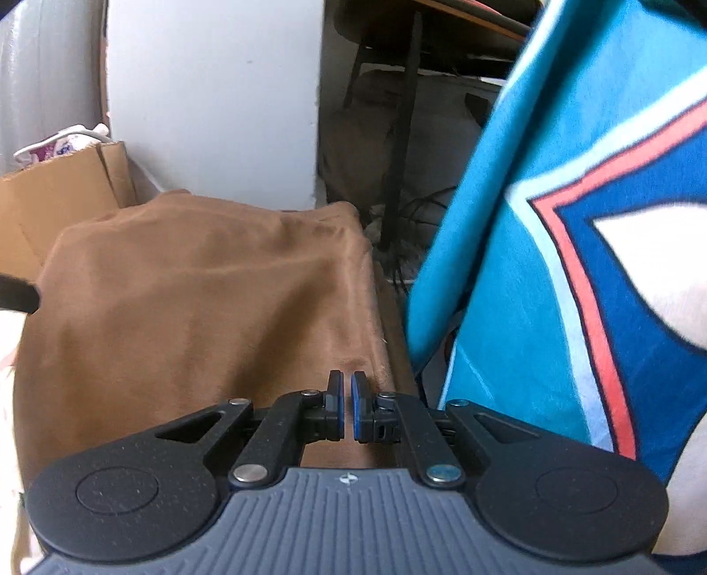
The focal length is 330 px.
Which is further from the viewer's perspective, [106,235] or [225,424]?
[106,235]

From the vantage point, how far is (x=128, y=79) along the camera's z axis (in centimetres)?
21.4

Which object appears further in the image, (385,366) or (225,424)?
(385,366)

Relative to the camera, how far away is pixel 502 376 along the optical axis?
12.0 cm

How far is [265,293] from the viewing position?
20.9 centimetres

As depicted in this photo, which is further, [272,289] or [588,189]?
[272,289]

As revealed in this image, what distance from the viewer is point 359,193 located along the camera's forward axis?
54.5cm

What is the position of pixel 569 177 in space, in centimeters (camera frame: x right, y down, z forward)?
(7.1, -4.2, 8.7)

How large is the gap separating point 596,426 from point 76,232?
355 millimetres

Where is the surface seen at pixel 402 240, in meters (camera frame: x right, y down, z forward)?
(0.074, -0.099, 0.507)

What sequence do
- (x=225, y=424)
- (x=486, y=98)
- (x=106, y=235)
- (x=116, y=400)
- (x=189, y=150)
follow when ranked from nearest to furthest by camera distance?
(x=225, y=424)
(x=116, y=400)
(x=106, y=235)
(x=189, y=150)
(x=486, y=98)

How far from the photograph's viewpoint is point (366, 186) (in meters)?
0.53

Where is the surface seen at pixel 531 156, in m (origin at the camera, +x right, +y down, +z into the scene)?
(0.067, -0.056, 0.103)

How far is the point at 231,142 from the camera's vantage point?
277 mm

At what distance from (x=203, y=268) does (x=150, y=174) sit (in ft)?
0.57

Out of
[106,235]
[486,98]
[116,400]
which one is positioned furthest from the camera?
[486,98]

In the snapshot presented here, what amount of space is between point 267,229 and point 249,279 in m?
0.06

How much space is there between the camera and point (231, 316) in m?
0.19

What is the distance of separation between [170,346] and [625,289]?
20.6 centimetres

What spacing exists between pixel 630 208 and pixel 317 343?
16.9cm

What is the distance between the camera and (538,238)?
0.10 m

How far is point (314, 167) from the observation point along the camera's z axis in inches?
12.11
